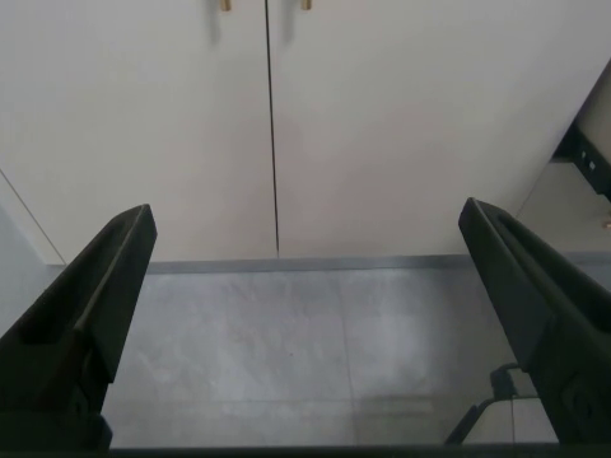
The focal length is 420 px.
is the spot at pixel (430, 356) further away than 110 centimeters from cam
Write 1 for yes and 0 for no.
0
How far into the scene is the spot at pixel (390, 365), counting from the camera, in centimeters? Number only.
72.8
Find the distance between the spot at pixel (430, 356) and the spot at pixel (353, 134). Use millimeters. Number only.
432
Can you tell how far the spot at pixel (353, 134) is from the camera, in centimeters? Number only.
54.3
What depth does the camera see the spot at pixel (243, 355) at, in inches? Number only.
28.7
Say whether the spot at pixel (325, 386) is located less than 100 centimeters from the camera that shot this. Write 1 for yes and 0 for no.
1
